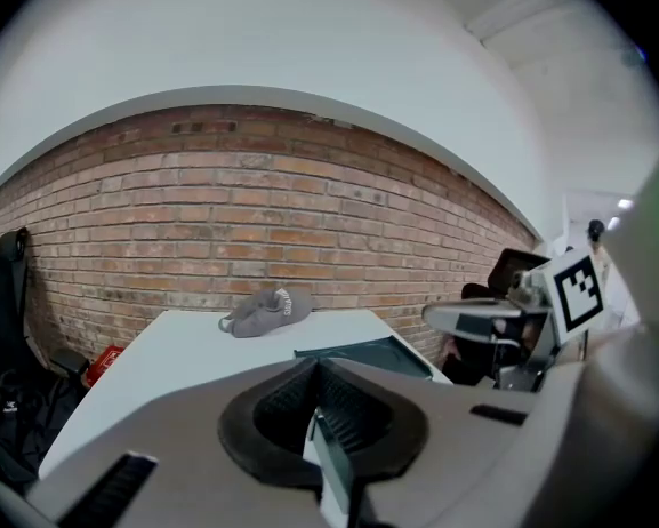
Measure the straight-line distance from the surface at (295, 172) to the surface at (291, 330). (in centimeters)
It comes to 50.4 centimeters.

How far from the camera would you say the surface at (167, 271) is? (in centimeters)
43.9 centimeters.

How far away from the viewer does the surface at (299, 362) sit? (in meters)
It's about 0.095 meters away.

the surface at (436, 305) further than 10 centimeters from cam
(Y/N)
Y.

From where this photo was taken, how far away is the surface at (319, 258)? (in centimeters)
Around 60.2 centimeters.

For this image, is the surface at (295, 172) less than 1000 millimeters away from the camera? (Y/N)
Y.

